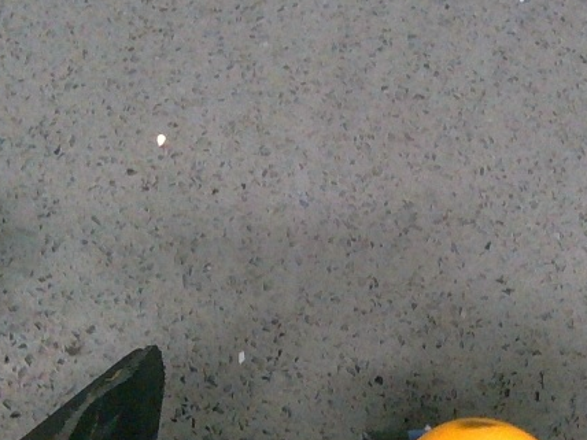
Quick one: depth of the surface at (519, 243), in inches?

~7.7 in

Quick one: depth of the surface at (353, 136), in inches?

~8.4 in

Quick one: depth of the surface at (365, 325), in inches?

~7.1 in

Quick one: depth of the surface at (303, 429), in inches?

~6.5 in

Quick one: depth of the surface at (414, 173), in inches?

~8.1 in

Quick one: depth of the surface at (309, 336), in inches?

~7.0 in

